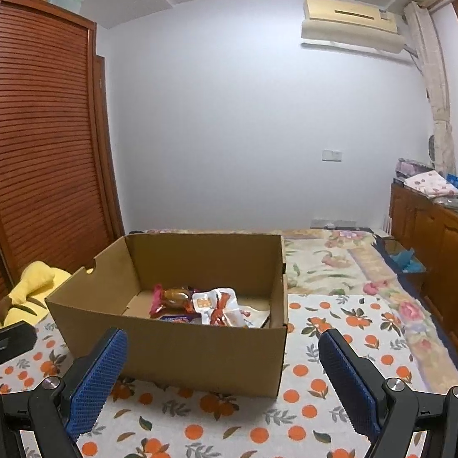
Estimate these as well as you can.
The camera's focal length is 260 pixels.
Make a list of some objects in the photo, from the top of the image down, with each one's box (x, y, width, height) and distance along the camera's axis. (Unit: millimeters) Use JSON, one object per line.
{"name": "brown wooden cabinet", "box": [390, 188, 20, 60], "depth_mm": 1766}
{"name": "brown wooden cabinet", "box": [411, 198, 31, 71], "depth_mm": 1375}
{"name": "brown cardboard box", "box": [46, 233, 242, 165], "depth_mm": 448}
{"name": "brown cardboard box", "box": [384, 237, 42, 56], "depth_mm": 1797}
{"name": "white snack package", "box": [193, 288, 53, 39], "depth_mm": 401}
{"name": "red snack package", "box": [209, 292, 22, 34], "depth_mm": 371}
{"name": "white snack package", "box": [239, 305, 31, 23], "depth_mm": 413}

